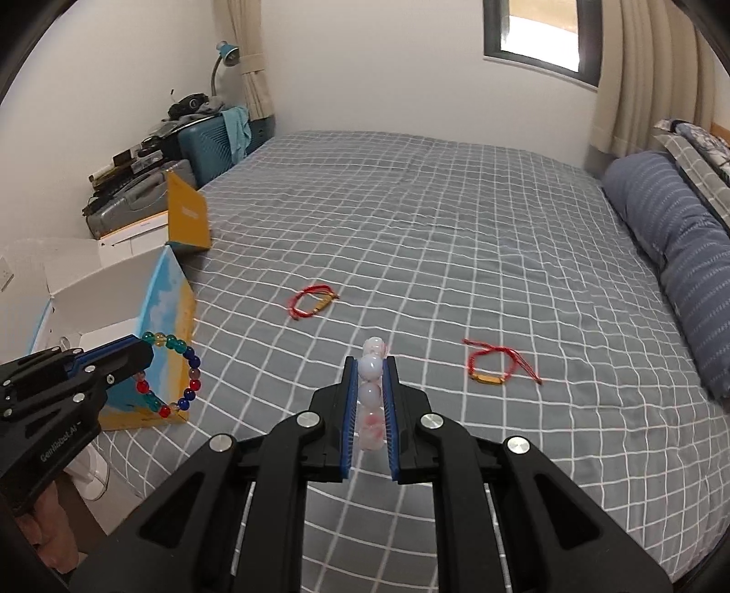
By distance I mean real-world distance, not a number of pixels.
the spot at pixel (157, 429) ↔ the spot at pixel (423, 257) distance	0.51 m
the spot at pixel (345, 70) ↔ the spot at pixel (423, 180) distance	0.67 m
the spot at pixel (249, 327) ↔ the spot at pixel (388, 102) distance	1.06 m
